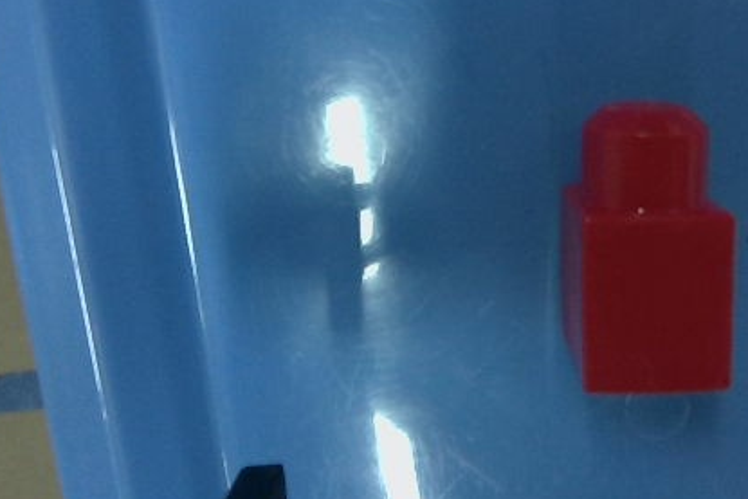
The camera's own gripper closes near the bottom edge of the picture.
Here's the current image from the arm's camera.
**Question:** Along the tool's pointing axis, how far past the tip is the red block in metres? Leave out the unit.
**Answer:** 0.012

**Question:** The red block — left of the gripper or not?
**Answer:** No.

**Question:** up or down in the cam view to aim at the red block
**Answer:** up

